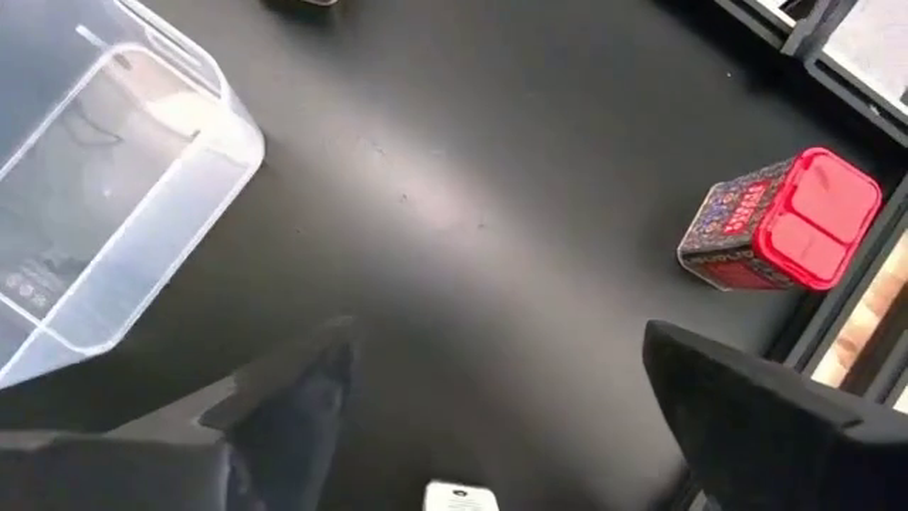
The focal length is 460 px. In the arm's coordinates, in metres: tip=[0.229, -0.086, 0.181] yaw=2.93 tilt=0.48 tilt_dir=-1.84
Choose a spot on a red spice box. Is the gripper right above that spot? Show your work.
Red spice box: pixel (776, 229)
Where the gripper would land: (462, 322)
Offset right in the picture ≈ 0.161 m
Offset up in the picture ≈ 0.050 m
Picture right, in the arm's axes = (cos(yaw), sin(yaw)) = (cos(2.93), sin(2.93)) = (-0.978, 0.210)
Picture up, in the arm's axes = (-sin(yaw), cos(yaw)) = (-0.210, -0.978)
Move = offset right * picture right + offset up * picture up = 0.161 * (-0.978, 0.210) + 0.050 * (-0.210, -0.978) = (-0.168, -0.015) m
Goal = tip + move = (0.229, -0.086) + (-0.168, -0.015) = (0.061, -0.101) m
Length of the move = sqrt((-0.168)^2 + (-0.015)^2) = 0.169 m
Lined up (within 0.02 m)? 0.169 >= 0.02, so no
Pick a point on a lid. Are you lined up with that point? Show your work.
Lid: pixel (815, 224)
Where the gripper would land: (462, 322)
Offset right in the picture ≈ 0.181 m
Offset up in the picture ≈ 0.052 m
Picture right, in the arm's axes = (cos(yaw), sin(yaw)) = (cos(2.93), sin(2.93)) = (-0.978, 0.210)
Picture up, in the arm's axes = (-sin(yaw), cos(yaw)) = (-0.210, -0.978)
Move = offset right * picture right + offset up * picture up = 0.181 * (-0.978, 0.210) + 0.052 * (-0.210, -0.978) = (-0.188, -0.013) m
Goal = tip + move = (0.229, -0.086) + (-0.188, -0.013) = (0.041, -0.099) m
Length of the move = sqrt((-0.188)^2 + (-0.013)^2) = 0.188 m
Lined up (within 0.02 m)? 0.188 >= 0.02, so no
